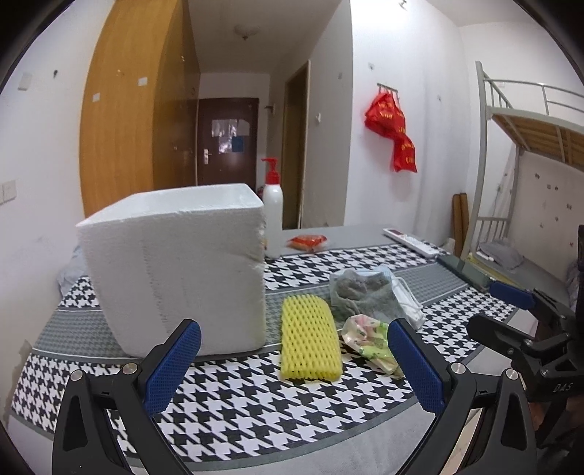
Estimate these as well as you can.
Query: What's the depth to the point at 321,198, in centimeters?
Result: 186.7 centimeters.
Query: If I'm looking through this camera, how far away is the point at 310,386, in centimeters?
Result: Estimated at 19.4 centimeters.
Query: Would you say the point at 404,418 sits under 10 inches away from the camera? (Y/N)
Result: Y
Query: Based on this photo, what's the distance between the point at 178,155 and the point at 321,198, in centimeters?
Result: Best guess: 146.7 centimeters.
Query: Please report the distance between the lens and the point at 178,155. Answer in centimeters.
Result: Looks like 186.7 centimeters.
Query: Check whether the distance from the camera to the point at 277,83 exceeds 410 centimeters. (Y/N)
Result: N
